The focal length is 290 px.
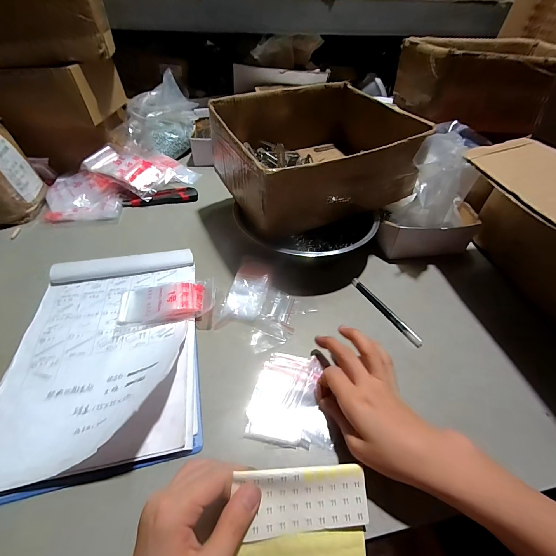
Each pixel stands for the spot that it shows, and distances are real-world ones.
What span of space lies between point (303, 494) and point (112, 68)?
863 millimetres

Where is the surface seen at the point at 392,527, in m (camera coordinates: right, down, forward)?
(0.107, 0.233, 0.266)

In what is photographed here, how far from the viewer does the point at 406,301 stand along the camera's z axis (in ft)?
1.485

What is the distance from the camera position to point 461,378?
36.9cm

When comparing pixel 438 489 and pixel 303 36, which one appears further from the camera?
pixel 303 36

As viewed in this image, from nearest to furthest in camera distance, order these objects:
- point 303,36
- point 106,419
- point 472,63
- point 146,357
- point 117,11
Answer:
point 106,419 → point 146,357 → point 472,63 → point 117,11 → point 303,36

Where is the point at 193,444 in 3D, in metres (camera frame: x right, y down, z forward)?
(-0.090, 0.176, 0.302)

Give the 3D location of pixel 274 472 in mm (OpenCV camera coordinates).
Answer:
(-3, 171, 251)

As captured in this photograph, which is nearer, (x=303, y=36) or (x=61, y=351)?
(x=61, y=351)

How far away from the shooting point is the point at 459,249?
20.87 inches

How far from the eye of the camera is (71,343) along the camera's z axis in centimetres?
37.2

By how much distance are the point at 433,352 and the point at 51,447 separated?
1.496 ft

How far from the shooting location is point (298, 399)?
34.0 cm

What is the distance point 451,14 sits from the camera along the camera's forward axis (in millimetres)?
783

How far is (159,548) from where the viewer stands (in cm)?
20.2

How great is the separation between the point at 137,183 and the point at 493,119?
2.724ft

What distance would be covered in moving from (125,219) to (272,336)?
0.404m

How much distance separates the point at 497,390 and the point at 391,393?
170 millimetres

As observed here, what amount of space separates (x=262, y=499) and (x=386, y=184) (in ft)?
1.510

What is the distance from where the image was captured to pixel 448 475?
0.241m

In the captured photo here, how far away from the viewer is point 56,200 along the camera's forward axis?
1.905 ft

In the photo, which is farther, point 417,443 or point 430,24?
point 430,24

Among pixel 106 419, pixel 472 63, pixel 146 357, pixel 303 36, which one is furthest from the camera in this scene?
pixel 303 36
